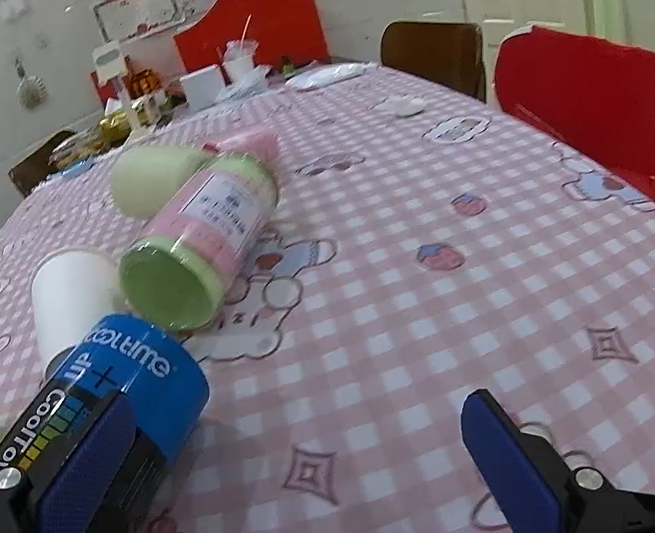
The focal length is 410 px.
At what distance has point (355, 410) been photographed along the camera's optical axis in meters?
0.175

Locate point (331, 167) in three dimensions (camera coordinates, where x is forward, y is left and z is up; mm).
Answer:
(393, -5, 96)

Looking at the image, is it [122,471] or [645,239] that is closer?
[122,471]

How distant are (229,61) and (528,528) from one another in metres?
0.982

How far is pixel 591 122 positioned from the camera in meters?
0.476

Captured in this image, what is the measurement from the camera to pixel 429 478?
0.140 metres

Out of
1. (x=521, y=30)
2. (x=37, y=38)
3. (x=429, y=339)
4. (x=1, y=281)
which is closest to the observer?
(x=429, y=339)

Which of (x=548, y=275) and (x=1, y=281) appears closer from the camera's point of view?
(x=548, y=275)

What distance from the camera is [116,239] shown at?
1.275ft

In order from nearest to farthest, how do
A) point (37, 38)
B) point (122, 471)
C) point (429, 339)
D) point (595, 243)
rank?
point (122, 471), point (429, 339), point (595, 243), point (37, 38)

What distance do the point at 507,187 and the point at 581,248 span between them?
0.092m

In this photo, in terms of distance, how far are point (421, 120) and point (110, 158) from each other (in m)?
0.612

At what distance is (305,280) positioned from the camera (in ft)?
0.848

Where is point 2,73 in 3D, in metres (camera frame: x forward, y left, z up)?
(0.951, 1.094, 0.682)

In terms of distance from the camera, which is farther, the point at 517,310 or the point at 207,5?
the point at 207,5

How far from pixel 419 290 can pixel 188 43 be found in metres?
1.057

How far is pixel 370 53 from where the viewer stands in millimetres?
1262

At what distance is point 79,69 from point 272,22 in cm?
66.9

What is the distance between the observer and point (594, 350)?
16.5cm

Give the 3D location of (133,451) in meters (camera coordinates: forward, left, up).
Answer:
(0.125, 0.070, -0.067)

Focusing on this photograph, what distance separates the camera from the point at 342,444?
16.1cm

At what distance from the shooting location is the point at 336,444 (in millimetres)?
162

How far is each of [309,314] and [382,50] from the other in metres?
0.989
